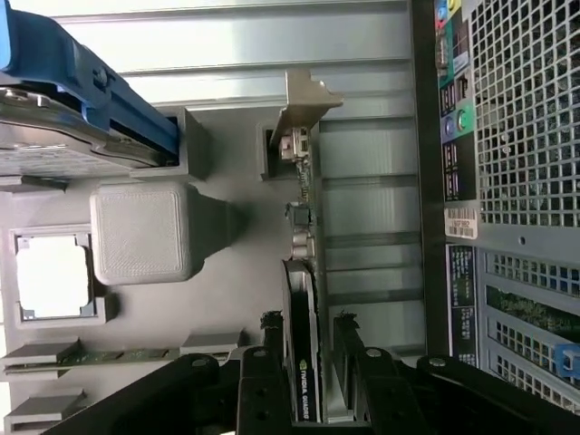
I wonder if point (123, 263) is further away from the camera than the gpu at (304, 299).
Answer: nope
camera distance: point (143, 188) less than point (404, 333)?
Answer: yep
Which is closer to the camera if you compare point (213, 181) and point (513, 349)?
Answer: point (513, 349)
